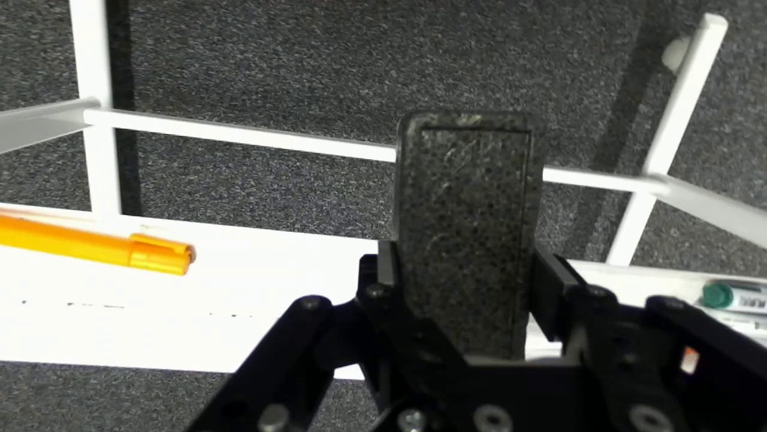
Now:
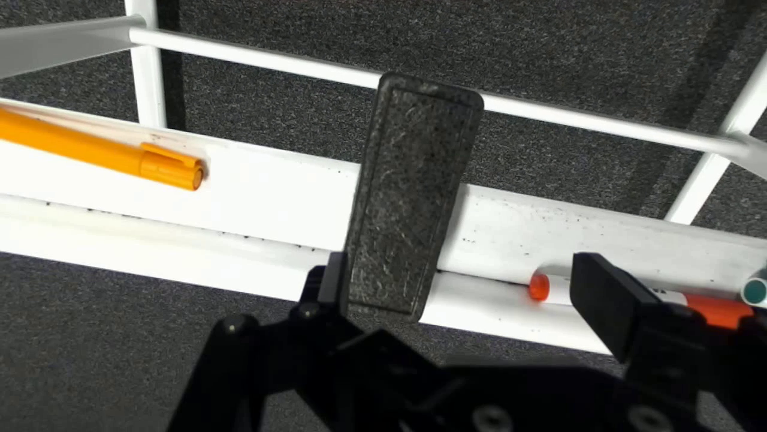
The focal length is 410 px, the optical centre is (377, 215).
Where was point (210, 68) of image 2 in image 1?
[166, 142]
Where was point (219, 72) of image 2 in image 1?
[175, 147]
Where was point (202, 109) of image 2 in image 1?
[158, 183]
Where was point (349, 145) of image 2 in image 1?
[310, 208]
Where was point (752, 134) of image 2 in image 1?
[669, 173]
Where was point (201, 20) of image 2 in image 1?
[156, 98]
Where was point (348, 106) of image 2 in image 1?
[307, 171]
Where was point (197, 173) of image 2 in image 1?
[187, 258]
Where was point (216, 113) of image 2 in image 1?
[173, 186]
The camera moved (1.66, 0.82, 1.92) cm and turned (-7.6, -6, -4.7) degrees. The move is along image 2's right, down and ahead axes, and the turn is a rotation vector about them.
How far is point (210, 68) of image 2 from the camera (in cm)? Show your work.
In image 1: (166, 142)
Lens distortion: small
With the camera's turn undone = (166, 142) rotated by (7.6, 6, 4.7) degrees = (220, 74)
Parallax in x = 220 - 210 = 10 px
Pixels from centre = 220 - 377 = -157 px
Depth = (focal length * move right - pixels from centre * move ahead) / parallax = (410 * 1.66 - (-157) * 1.92) / 10 = (680.6 - (-301.44)) / 10 = 982.04 / 10 = 98.2 cm
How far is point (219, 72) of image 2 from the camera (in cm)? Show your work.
In image 1: (175, 147)
Lens distortion: small
With the camera's turn undone = (175, 147) rotated by (7.6, 6, 4.7) degrees = (229, 79)
Parallax in x = 229 - 219 = 10 px
Pixels from centre = 229 - 377 = -148 px
Depth = (focal length * move right - pixels from centre * move ahead) / parallax = (410 * 1.66 - (-148) * 1.92) / 10 = (680.6 - (-284.16)) / 10 = 964.76 / 10 = 96.5 cm
